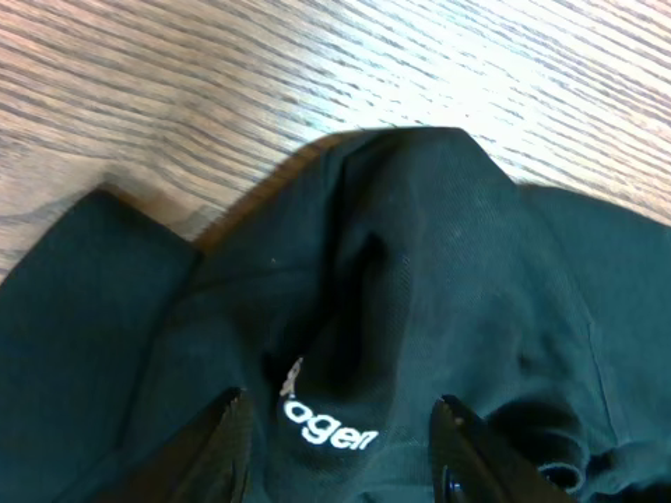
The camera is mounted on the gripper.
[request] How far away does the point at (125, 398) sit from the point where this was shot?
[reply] approx. 15.3cm
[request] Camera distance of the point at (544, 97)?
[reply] approx. 15.7cm
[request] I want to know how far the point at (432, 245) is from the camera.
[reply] approx. 14.3cm
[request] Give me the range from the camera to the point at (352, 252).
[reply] approx. 14.4cm
